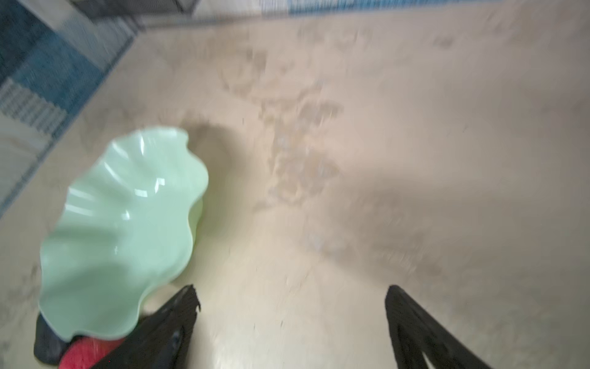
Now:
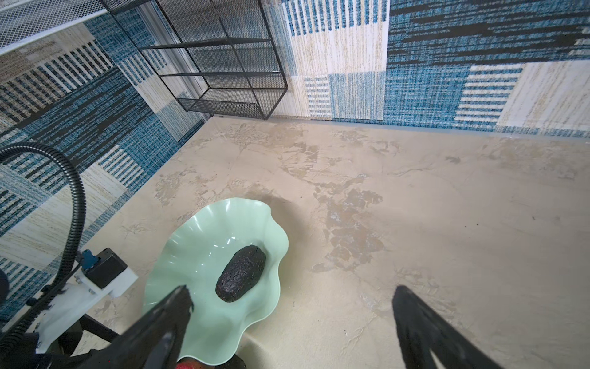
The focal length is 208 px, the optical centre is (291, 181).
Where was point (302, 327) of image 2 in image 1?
[237, 278]
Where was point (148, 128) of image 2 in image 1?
[52, 54]
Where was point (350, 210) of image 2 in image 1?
[302, 130]
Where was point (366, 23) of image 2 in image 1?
out of view
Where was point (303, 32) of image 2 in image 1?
out of view
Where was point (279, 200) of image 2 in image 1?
[217, 128]
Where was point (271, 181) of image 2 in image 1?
[208, 106]
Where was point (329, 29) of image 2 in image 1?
out of view
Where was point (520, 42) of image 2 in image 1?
out of view
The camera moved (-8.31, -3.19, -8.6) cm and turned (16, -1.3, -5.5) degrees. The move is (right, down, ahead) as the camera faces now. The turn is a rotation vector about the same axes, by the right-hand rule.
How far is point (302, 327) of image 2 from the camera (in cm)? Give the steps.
In image 1: (237, 278)
Lens distortion: small, but non-square pixels can throw off triangulation
Depth by eye ≈ 28.5 cm
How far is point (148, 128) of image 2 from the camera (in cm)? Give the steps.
In image 1: (52, 54)
Lens distortion: small, but non-square pixels can throw off triangulation
Depth by eye ≈ 66.8 cm
